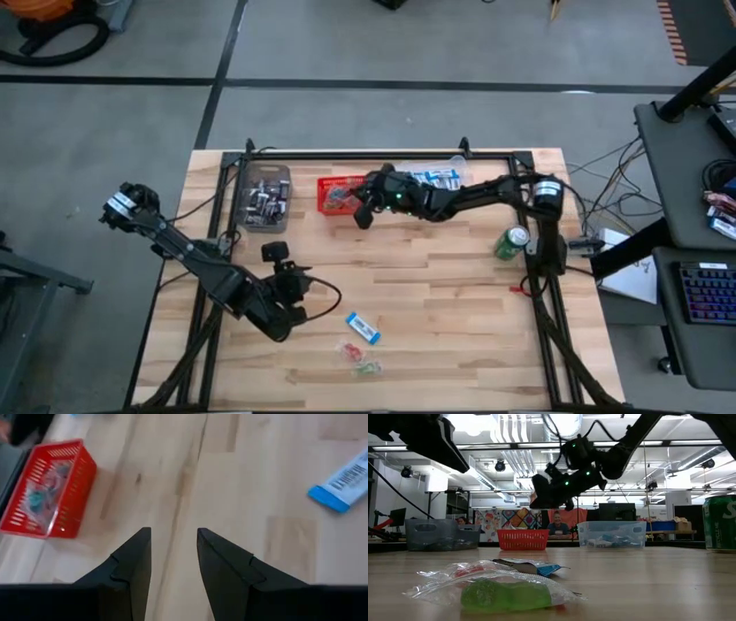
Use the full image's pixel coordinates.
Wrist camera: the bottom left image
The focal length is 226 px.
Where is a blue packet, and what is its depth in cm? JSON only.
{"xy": [349, 481], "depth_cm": 20.5}
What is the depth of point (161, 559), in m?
0.264
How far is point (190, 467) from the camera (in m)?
0.298
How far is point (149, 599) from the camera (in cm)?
25.1
